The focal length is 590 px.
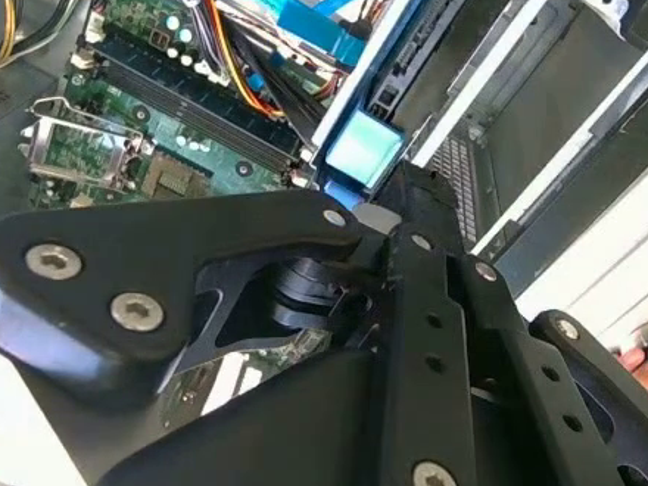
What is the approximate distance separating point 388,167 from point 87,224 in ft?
0.524

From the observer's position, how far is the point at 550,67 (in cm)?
31.6

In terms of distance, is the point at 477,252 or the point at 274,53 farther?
the point at 274,53

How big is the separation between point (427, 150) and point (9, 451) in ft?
0.596

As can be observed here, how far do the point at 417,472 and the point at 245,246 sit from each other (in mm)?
48

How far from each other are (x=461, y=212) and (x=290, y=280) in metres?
0.196

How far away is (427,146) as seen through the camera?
0.744ft

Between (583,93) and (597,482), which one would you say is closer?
(597,482)

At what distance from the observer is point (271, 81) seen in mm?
310

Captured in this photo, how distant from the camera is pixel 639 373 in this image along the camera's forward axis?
438 millimetres

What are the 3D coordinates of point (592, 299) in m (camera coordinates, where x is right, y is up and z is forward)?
(0.216, -0.046, 0.451)

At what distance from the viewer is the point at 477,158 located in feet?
1.149

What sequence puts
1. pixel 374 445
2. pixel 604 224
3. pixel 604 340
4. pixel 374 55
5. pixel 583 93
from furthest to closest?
pixel 604 340
pixel 604 224
pixel 583 93
pixel 374 55
pixel 374 445

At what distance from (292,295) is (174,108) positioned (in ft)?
0.953

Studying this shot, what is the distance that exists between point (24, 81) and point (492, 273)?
36.2 cm

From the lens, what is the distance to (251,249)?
10.0cm

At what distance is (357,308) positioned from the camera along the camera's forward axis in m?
0.114

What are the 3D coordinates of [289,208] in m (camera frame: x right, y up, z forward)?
(-0.007, 0.007, 0.116)

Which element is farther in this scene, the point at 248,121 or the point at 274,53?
the point at 248,121

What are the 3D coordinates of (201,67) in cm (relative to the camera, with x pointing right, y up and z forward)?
(-7.4, 10.7, 35.9)

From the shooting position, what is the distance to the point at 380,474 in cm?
6.4

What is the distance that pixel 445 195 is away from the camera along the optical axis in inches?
6.21

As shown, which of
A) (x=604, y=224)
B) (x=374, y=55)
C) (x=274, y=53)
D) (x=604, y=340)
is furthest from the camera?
(x=604, y=340)
